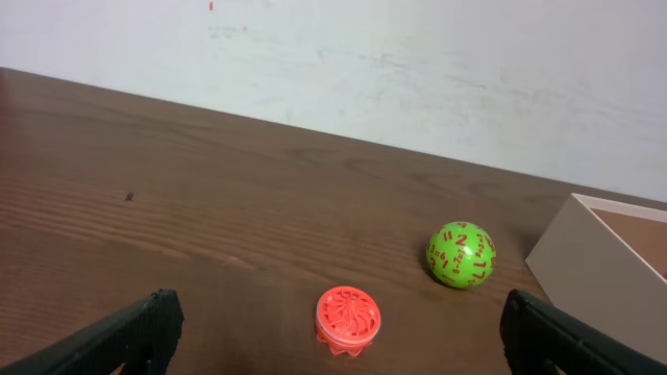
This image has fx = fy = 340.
Q1. Any idea how wide the green numbered ball at (462, 249) is? Measure in centimetres. Round it. Digits only.
A1. 6

Q2. How far back from the lens is the green numbered ball at (462, 249)? Measure in centimetres. Round it. Digits only.
A2. 32

